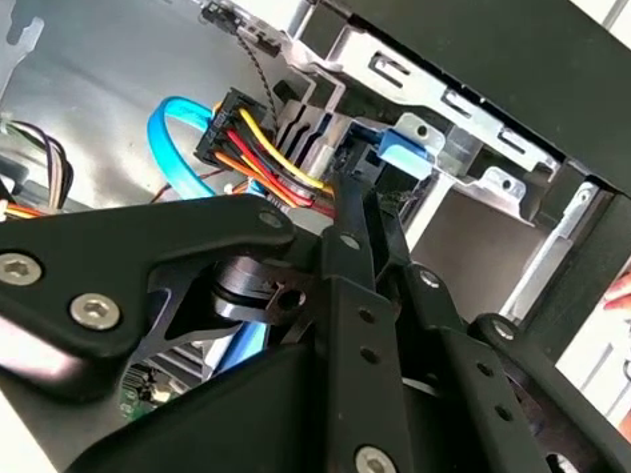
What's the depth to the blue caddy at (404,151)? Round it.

The photo places the blue caddy at (404,151) at a depth of 6 inches.

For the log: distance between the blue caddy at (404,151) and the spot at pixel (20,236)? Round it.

The 3D distance between the blue caddy at (404,151) and the spot at pixel (20,236) comes to 4 inches.

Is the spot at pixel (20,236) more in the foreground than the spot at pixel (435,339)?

Yes

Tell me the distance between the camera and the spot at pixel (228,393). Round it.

Looking through the camera, the spot at pixel (228,393) is about 3 inches away.

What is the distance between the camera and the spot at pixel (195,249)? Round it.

The camera is separated from the spot at pixel (195,249) by 4 inches.

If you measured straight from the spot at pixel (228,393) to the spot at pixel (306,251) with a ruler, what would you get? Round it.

The actual distance between the spot at pixel (228,393) and the spot at pixel (306,251) is close to 2 inches.

